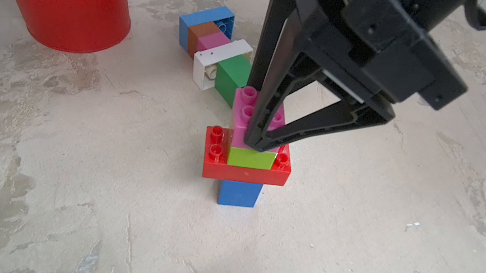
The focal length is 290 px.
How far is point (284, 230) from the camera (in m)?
0.25
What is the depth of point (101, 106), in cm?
27.6
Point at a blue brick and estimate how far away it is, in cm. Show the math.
Position in the image: (239, 193)
Opposite edges: (219, 191), (258, 196)
Size in pixels = sqrt((258 - 219)**2 + (196 - 191)**2) = 39 px
Actual size ~ 3.1 cm
Depth = focal length * actual size / size in pixels = 290 * 3.1 / 39 = 23.1 cm
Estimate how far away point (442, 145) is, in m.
0.35
